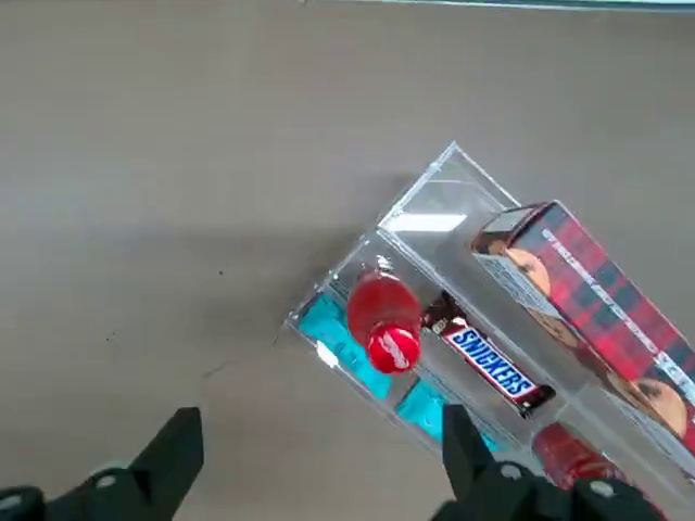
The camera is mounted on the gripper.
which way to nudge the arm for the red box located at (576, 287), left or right Looks like right.
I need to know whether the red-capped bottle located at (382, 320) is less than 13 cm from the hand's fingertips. yep
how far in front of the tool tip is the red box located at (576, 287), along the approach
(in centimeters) Approx. 8.7 cm.
